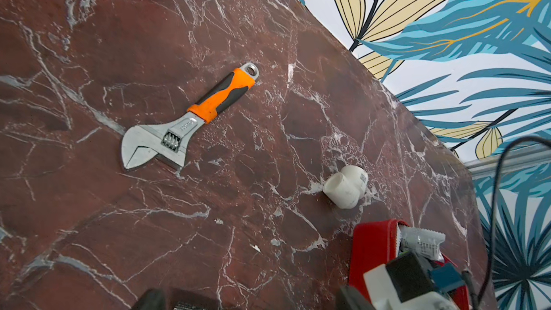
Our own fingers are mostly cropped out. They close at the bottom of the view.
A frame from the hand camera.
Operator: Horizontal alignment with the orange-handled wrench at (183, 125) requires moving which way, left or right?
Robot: left
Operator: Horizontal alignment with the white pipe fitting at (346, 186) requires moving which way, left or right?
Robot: right
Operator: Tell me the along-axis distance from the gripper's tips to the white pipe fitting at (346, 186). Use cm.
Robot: 22.1
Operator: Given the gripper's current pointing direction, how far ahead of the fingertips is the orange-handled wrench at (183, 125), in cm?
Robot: 18.1
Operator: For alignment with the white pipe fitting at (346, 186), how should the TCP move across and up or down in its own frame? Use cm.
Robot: right by 12.4 / down by 10.8
